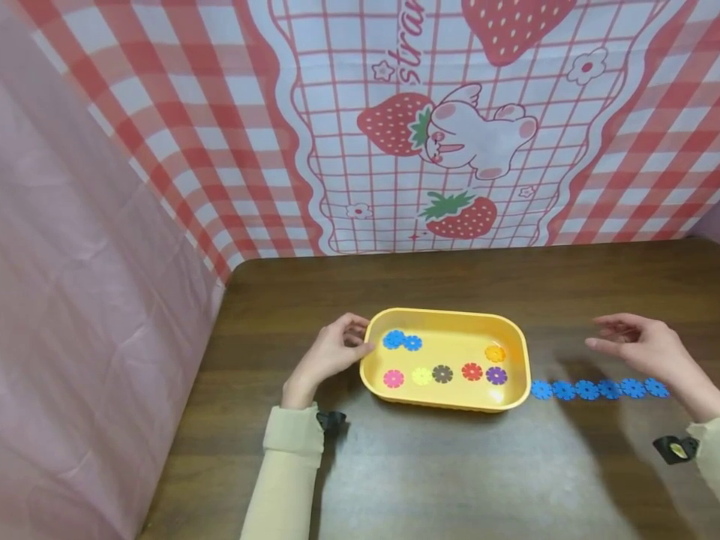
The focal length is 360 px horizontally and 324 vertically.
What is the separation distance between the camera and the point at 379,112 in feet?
1.603

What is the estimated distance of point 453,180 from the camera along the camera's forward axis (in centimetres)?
58.3

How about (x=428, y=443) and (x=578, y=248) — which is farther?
(x=578, y=248)

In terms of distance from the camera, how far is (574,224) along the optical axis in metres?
0.688

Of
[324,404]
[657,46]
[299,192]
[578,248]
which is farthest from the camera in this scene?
[578,248]

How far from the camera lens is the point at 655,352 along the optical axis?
39.7 centimetres

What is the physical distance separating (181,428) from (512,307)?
0.588 metres

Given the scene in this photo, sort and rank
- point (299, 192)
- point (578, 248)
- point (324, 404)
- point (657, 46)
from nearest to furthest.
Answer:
1. point (657, 46)
2. point (324, 404)
3. point (299, 192)
4. point (578, 248)

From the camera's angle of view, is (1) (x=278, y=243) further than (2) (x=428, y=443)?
Yes

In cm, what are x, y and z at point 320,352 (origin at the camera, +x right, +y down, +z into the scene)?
(-5.4, 12.8, 51.2)

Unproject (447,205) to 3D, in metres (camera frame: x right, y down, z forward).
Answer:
(0.155, -0.127, 0.639)

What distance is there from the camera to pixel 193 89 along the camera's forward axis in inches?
19.07

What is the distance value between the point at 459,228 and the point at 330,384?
392 millimetres

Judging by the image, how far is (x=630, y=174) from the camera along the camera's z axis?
585mm

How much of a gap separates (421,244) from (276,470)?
49.9 centimetres

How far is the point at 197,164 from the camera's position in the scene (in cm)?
58.2

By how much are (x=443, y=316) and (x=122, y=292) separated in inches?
18.47

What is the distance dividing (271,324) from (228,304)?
4.55 inches

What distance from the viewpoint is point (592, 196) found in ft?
2.061

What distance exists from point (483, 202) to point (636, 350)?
336mm

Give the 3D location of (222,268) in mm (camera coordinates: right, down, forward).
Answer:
(-277, -4, 747)

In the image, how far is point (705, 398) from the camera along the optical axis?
14.18 inches
